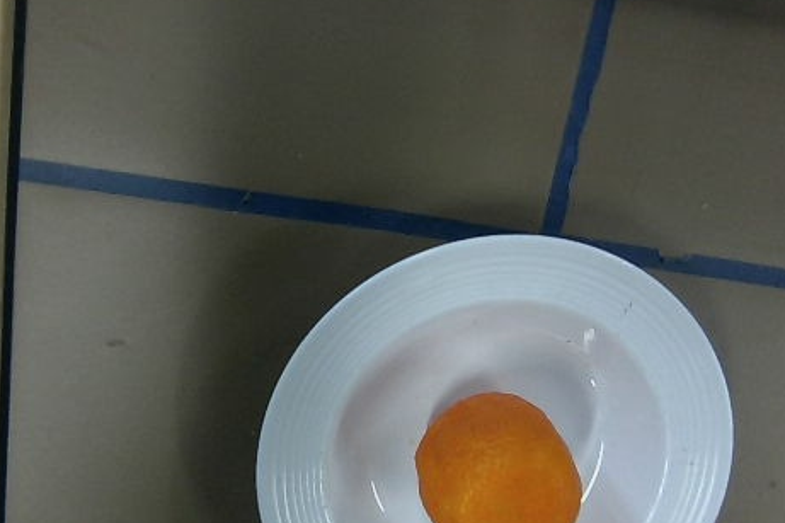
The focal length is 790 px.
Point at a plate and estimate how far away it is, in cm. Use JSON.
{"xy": [552, 321], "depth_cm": 35.8}
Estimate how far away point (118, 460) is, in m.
0.38
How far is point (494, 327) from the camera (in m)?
0.36
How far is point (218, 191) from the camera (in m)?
0.35
